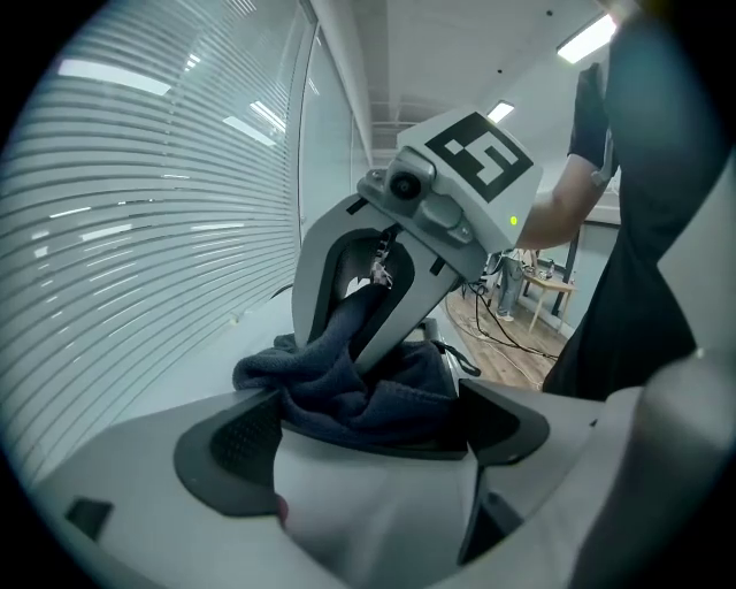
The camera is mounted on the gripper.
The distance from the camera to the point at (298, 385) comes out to 8.0 cm.
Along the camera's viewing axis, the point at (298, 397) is 7.8 cm out.
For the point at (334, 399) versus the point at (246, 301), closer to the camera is the point at (334, 399).
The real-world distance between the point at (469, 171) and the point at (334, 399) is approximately 16.0 cm.
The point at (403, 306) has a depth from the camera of 11.7 cm.
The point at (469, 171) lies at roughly 9.2 cm from the camera.
